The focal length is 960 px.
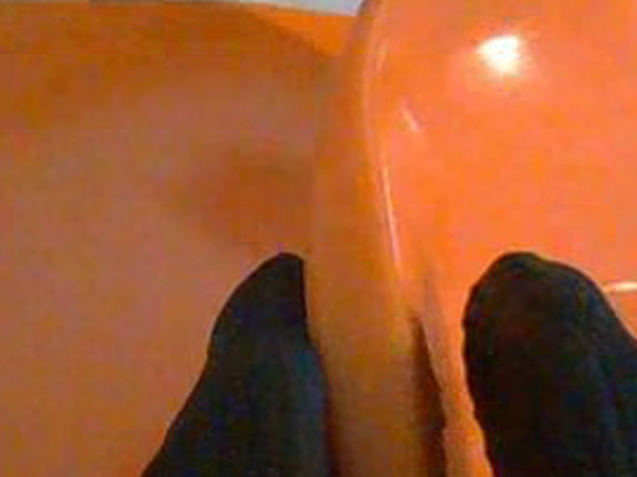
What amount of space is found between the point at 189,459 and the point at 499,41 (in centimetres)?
9.9

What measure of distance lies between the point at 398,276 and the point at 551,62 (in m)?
0.09

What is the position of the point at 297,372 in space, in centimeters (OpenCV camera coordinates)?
(-0.2, 1.1, 7.5)

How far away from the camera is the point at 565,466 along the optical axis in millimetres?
69

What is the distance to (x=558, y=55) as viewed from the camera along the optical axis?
15.9 cm

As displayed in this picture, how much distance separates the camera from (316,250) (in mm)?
87

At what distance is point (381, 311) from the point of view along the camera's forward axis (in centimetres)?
8.1

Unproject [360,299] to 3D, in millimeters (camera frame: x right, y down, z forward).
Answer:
(4, 5, 82)

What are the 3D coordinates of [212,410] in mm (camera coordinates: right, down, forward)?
(-8, 13, 72)

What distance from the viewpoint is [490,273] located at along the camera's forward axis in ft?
0.28

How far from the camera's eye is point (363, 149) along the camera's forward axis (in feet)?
0.29

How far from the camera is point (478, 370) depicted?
81mm

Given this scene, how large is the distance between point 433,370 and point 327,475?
0.01m

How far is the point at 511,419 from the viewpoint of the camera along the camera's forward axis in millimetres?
76

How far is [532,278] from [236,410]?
2.8 cm

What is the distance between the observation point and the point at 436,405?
78 mm
